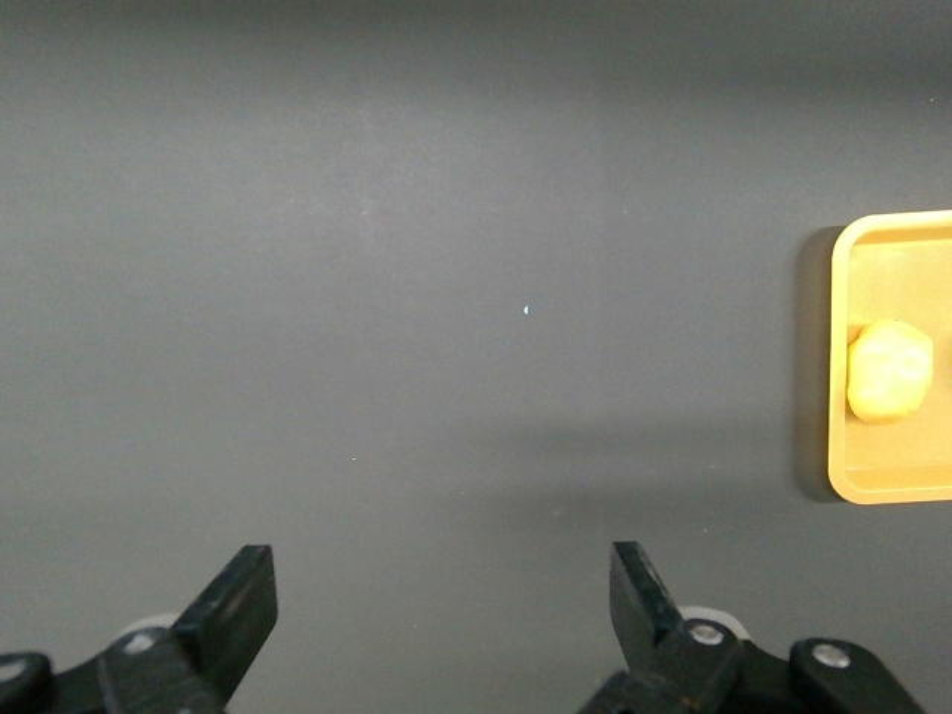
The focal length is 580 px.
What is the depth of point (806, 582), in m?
0.573
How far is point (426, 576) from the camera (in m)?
0.575
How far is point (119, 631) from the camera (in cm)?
58.6
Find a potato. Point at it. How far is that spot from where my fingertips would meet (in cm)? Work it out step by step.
Where the fingertips would meet: at (444, 581), depth ~ 16.4 cm
Potato: at (891, 371), depth ~ 49.6 cm
Ahead = object depth - fingertip depth = 49.6 - 16.4 = 33.2 cm
Right of the fingertips ~ 36.8 cm
Down from the fingertips ~ -5.6 cm
Distance = sqrt(ahead**2 + right**2 + down**2) = sqrt(33.2**2 + 36.8**2 + (-5.6)**2) = 49.9 cm
